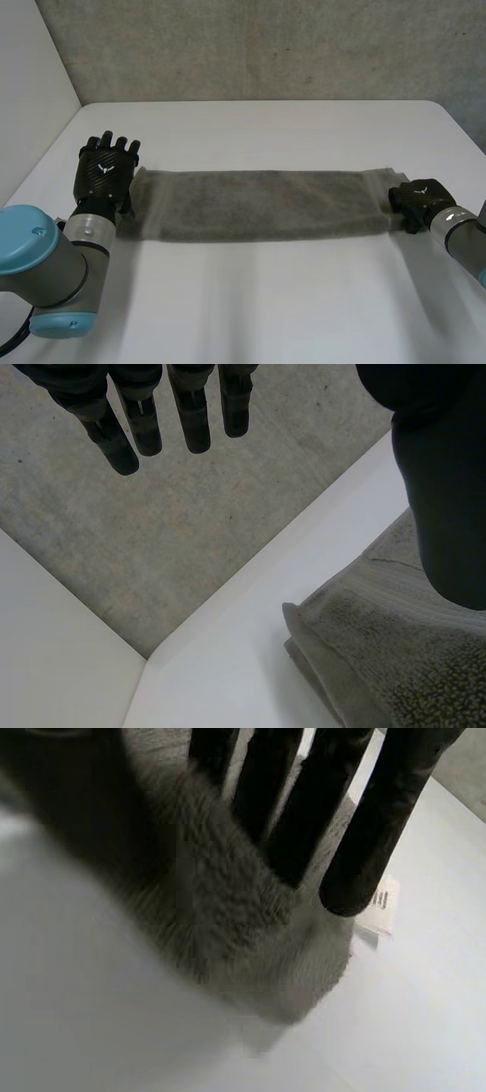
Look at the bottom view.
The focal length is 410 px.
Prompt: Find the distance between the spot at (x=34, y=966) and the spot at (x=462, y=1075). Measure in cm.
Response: 16.7 cm

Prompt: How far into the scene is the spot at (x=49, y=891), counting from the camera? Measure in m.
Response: 0.111 m

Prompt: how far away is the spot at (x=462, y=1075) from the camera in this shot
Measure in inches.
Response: 6.8 in

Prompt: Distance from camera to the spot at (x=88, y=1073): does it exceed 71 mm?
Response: yep

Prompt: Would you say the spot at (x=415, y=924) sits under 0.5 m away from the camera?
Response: yep

